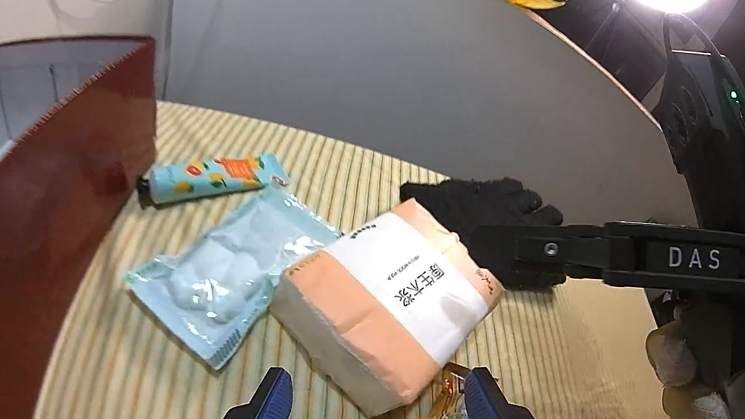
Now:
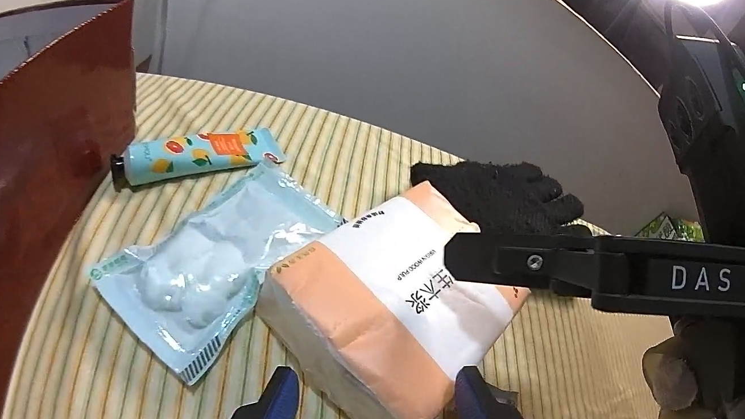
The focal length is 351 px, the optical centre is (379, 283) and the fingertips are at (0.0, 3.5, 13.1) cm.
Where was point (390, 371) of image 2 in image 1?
[384, 352]
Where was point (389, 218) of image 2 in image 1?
[381, 230]
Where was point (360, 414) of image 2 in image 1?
[359, 392]
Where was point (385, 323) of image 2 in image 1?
[378, 314]
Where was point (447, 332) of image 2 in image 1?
[430, 321]
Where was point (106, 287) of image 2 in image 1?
[140, 289]
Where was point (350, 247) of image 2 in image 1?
[348, 254]
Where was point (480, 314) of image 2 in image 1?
[459, 307]
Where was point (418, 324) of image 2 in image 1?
[406, 315]
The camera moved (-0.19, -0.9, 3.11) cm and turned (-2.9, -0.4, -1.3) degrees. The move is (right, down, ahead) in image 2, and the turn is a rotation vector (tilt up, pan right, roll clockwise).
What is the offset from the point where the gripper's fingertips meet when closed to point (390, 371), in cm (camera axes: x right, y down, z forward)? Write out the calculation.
Same point in image 1: (384, 352)
Lens distortion: small
Corrected for the turn = (384, 352) rotated by (2.9, 0.4, 1.3) degrees = (385, 334)
Disparity in y = 334 − 371 = -37 px
Pixels from centre = 334 − 283 = 51 px
Depth = (focal length × move down − pixels from centre × move ahead) / disparity = (351 × (-0.9) − 51 × 3.11) / (-37) = (-315.9 − 158.61) / (-37) = -474.51 / (-37) = 12.8 cm
Right of the camera = (x − centre x) × depth / focal length = (390 − 379) × 12.8 / 351 = 0.4 cm
Down from the camera = (y − centre y) × depth / focal length = (371 − 283) × 12.8 / 351 = 3.2 cm
Offset = (right, down, depth) − fingertips = (0.4, 3.2, 12.8) − (0.0, 3.5, 13.1) = (0.4, -0.3, -0.3) cm
Would closing now pinch that exact spot? yes
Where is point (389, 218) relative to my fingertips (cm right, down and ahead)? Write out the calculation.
Same point in image 1: (381, 230)
Lens distortion: small
Corrected for the turn = (381, 230) rotated by (2.9, 0.4, 1.3) degrees = (385, 212)
Disparity in y = 212 − 218 = -6 px, too small to triangulate
Depth by eye ≈ 16.0 cm
Right of the camera = (x − centre x) × depth / focal length = (389 − 379) × 16.0 / 351 = 0.5 cm
Down from the camera = (y − centre y) × depth / focal length = (218 − 283) × 16.0 / 351 = -3.0 cm
Offset = (right, down, depth) − fingertips = (0.5, -3.0, 16.0) − (0.0, 3.5, 13.1) = (0.5, -6.5, 2.9) cm
Would closing now pinch that exact spot? no
